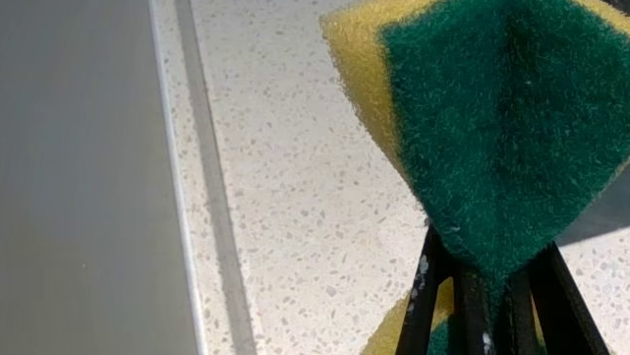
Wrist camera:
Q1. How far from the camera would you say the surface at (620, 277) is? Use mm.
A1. That's 303 millimetres.

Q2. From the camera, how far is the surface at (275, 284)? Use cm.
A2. I'd say 34 centimetres.

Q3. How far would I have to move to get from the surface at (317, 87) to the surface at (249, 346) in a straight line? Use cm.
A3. I'd say 18 centimetres.

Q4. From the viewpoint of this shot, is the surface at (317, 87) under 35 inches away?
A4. Yes.

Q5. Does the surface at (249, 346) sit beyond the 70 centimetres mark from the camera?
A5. No.

